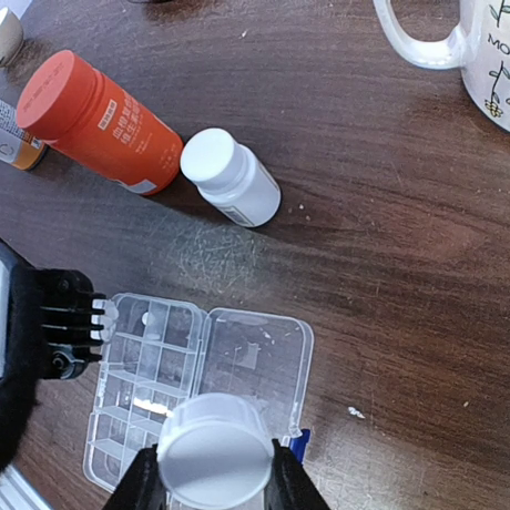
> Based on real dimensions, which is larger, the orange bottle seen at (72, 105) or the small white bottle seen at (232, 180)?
The orange bottle.
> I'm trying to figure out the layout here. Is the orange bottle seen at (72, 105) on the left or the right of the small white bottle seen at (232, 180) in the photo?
Left.
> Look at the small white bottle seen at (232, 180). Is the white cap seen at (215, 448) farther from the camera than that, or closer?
Closer.
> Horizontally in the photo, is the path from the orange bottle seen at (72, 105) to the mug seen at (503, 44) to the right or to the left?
Right.
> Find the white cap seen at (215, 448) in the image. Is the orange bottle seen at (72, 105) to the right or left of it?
Left.
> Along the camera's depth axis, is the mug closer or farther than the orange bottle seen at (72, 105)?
Closer.
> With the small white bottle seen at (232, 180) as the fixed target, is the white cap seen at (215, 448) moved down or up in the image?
Up.
